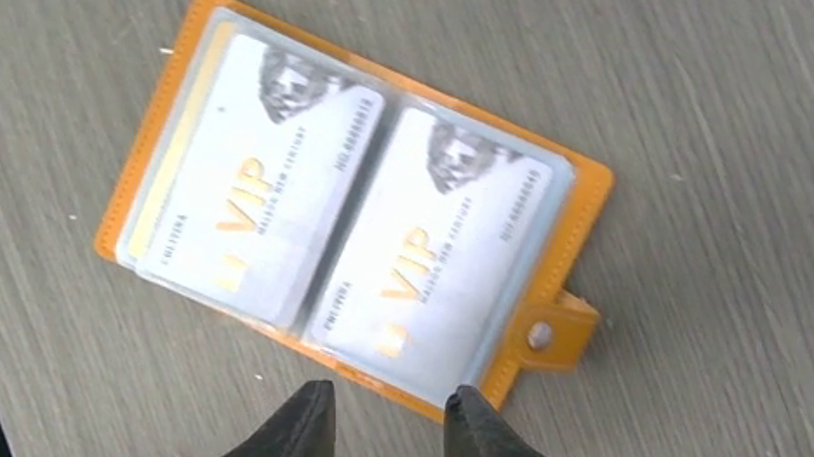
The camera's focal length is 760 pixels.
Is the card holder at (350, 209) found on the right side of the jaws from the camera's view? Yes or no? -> no
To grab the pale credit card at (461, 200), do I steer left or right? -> right
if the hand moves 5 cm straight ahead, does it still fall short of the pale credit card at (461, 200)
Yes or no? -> yes
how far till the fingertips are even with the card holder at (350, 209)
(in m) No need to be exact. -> 0.11 m
